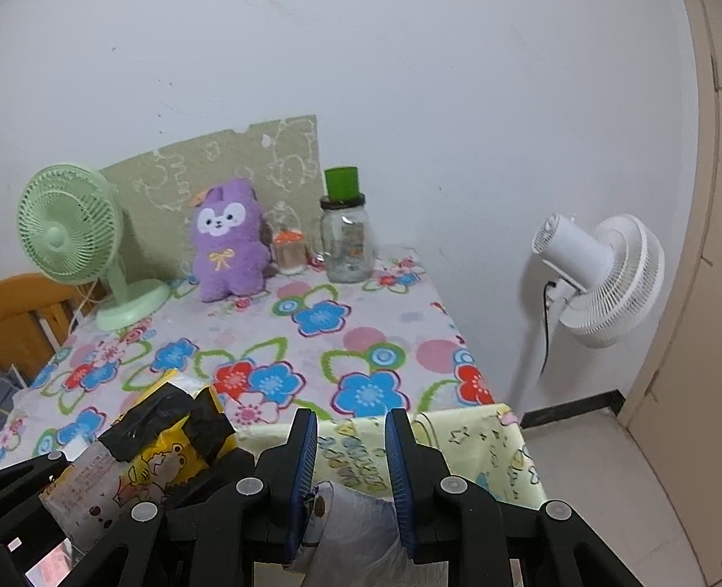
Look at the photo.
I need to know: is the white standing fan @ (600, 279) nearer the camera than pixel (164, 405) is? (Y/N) N
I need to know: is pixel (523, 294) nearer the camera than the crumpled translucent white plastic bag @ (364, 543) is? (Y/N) N
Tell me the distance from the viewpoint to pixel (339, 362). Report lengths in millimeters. Around 400 mm
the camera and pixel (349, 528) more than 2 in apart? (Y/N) Y
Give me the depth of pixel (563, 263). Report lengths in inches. Around 22.3 in
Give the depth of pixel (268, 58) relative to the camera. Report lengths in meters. Around 0.508 m
